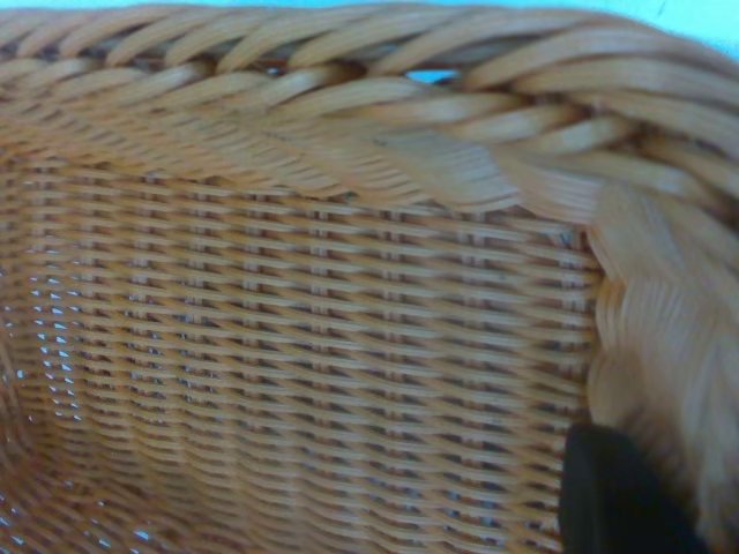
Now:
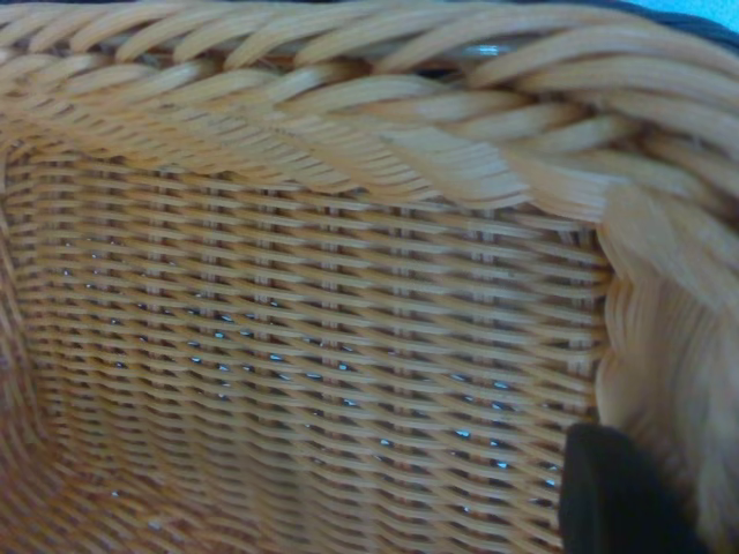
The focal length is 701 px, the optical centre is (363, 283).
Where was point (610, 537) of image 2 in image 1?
on the gripper
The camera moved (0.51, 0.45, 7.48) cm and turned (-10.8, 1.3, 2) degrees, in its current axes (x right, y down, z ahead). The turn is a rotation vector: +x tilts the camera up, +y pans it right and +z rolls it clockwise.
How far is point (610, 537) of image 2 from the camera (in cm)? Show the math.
In image 1: it moves with the camera, so can't triangulate
Depth by eye ≈ 8.8 cm
